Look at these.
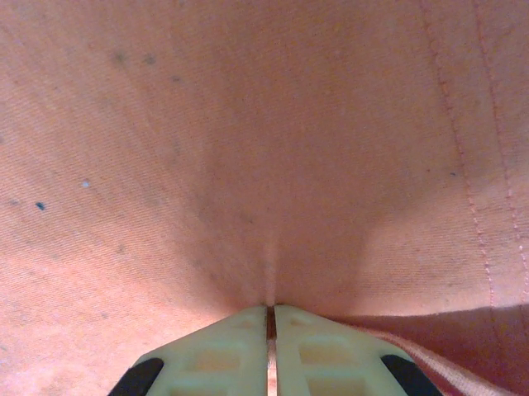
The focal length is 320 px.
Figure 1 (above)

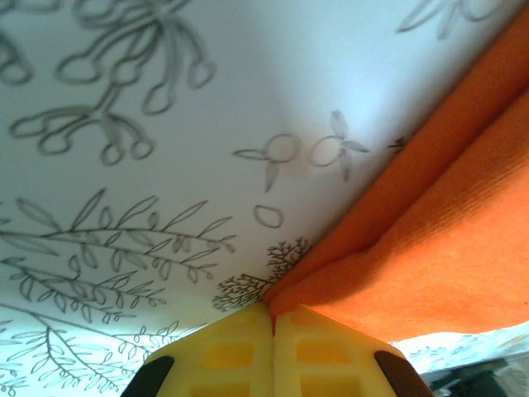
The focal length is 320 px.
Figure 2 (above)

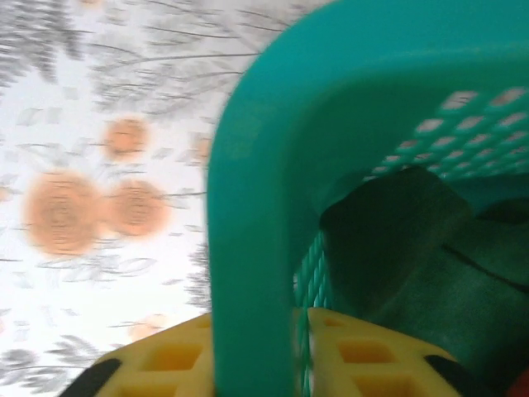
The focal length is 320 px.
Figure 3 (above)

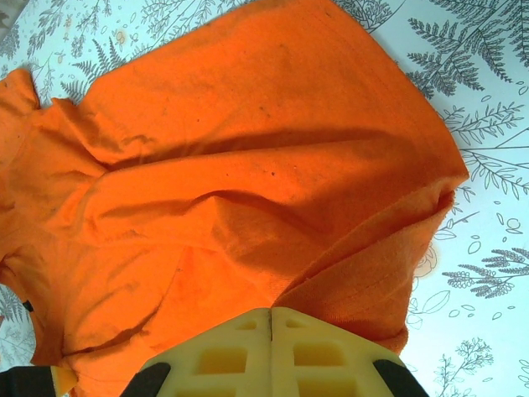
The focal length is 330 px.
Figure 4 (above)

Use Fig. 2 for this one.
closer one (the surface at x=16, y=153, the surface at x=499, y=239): the surface at x=16, y=153
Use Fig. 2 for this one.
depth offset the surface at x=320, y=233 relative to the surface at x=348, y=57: 0.030 m
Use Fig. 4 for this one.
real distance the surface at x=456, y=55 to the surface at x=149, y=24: 0.263 m
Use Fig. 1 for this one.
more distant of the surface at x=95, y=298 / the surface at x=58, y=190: the surface at x=95, y=298
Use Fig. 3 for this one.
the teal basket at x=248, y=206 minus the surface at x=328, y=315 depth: -0.029 m
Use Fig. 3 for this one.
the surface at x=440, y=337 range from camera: 0.147 m
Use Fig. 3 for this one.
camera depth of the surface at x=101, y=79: 0.172 m
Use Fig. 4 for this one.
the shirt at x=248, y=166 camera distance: 0.242 m
